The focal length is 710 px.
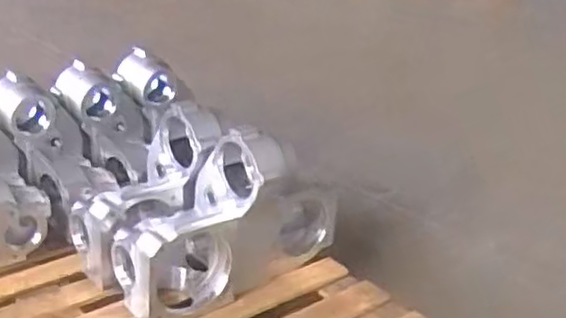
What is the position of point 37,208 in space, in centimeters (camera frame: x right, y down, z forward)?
(-48.9, 10.2, 138.0)

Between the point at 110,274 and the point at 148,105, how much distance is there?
0.50 m

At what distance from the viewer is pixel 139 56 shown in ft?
5.38

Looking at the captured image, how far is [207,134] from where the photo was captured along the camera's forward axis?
1.34 meters

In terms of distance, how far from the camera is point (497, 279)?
173.4cm

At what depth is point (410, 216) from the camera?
1938 mm

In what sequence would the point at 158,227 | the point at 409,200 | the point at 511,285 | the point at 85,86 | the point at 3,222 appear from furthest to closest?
the point at 409,200
the point at 511,285
the point at 85,86
the point at 3,222
the point at 158,227

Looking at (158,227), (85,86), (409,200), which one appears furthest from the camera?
(409,200)

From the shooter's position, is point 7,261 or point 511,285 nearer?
point 7,261

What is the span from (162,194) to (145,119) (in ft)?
1.15

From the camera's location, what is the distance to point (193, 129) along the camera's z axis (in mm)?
1331

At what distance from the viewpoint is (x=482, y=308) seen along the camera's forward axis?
1.65 m

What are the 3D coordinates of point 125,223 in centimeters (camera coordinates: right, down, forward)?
(-30.9, 12.8, 138.4)

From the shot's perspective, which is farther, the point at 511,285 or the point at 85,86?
the point at 511,285

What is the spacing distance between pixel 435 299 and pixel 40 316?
0.86 metres

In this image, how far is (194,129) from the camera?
1.33 m

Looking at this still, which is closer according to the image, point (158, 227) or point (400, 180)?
point (158, 227)

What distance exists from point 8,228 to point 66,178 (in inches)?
6.83

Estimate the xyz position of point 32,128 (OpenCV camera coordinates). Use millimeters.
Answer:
(-530, -62, 1454)

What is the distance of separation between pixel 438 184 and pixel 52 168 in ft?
3.66

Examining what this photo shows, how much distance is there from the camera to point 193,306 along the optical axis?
130.8 centimetres

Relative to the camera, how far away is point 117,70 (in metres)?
1.62

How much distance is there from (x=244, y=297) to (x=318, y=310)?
13.7 centimetres
